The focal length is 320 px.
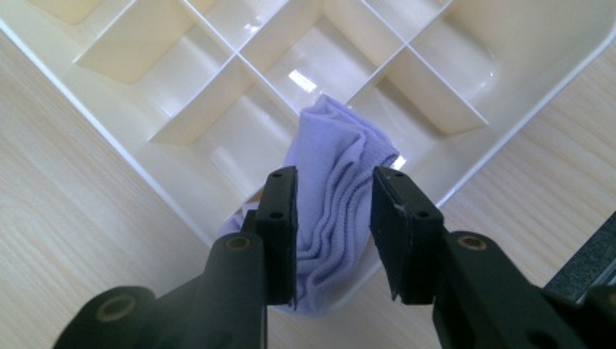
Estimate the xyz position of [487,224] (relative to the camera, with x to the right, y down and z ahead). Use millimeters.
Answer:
(114, 32, 199)

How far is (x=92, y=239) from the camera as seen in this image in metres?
0.211

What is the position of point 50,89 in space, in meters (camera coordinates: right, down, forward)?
(-0.175, -0.058, 0.213)

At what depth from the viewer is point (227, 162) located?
0.674ft

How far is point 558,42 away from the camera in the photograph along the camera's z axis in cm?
15.2

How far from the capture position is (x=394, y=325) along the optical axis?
0.201 m

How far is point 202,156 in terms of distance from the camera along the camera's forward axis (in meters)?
0.205

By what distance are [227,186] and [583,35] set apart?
0.197 meters

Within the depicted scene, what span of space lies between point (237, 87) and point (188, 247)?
0.108m

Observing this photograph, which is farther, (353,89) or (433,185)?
(353,89)

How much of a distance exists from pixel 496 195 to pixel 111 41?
24.2 centimetres

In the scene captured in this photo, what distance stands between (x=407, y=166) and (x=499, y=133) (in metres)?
0.070

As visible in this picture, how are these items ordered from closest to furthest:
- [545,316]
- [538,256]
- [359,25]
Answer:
[545,316]
[359,25]
[538,256]

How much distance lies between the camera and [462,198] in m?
0.200

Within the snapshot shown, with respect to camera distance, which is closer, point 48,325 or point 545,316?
point 545,316

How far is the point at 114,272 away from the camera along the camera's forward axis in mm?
210

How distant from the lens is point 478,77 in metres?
0.198

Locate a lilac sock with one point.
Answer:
(330,208)
